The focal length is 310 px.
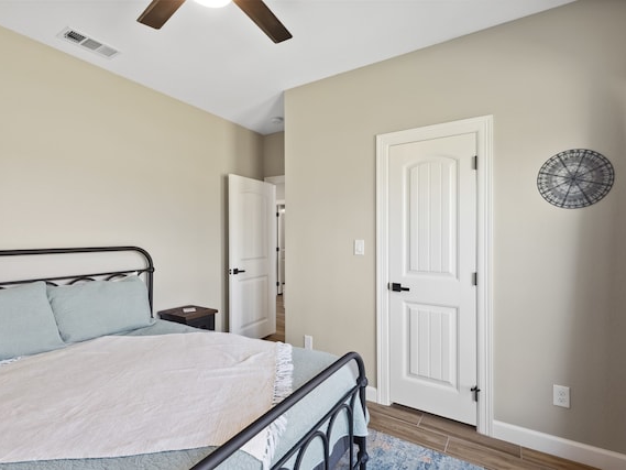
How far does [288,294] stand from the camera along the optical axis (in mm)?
2964

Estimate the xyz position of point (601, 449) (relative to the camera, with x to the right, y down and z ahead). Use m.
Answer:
(1.63, 1.22, 1.80)

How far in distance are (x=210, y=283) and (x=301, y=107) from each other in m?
2.10

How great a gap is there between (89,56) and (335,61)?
6.20ft

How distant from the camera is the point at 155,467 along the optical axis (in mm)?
883

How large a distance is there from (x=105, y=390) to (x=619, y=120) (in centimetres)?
288

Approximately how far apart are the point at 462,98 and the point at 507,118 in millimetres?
331

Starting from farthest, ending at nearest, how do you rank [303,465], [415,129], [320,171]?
[320,171], [415,129], [303,465]

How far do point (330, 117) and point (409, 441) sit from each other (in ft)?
8.27

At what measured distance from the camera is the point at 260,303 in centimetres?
395

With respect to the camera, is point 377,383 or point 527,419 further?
point 377,383

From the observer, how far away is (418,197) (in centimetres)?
235

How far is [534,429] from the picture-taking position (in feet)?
6.47

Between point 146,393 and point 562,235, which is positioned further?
point 562,235

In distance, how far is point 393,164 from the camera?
2.45 meters

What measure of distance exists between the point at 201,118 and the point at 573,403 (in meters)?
3.88

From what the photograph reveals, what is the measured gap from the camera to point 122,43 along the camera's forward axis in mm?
2246

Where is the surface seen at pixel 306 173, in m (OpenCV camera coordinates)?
(-0.06, -0.57, 2.89)

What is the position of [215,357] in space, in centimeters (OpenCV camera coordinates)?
(-50, 62, 159)

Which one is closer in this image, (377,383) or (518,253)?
(518,253)

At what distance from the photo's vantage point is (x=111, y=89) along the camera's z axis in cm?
263

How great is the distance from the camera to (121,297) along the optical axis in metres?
2.22

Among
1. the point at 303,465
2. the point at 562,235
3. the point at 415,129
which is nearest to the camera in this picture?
the point at 303,465
